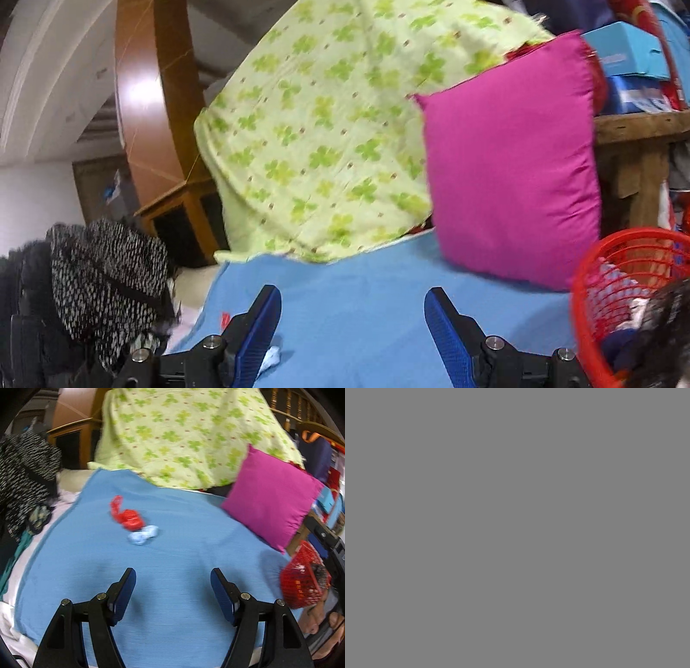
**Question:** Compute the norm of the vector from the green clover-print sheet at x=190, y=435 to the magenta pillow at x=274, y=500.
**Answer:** 78.9 cm

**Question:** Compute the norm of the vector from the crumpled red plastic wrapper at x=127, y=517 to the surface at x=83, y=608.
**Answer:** 33.7 cm

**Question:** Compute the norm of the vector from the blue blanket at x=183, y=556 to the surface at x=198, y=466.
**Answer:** 78.9 cm

